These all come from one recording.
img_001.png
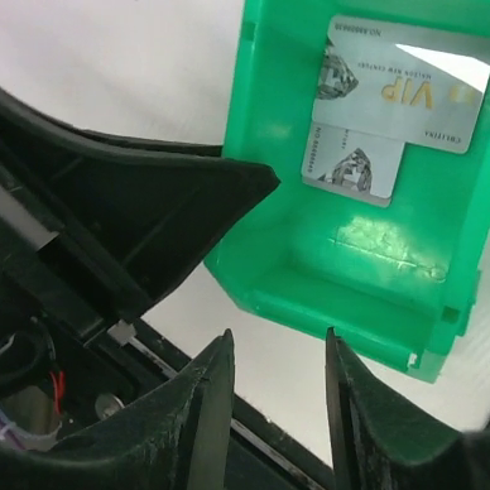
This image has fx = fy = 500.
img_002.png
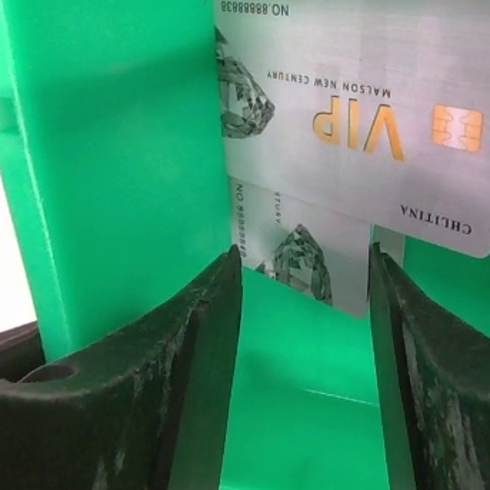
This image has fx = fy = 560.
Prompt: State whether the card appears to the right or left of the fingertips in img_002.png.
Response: right

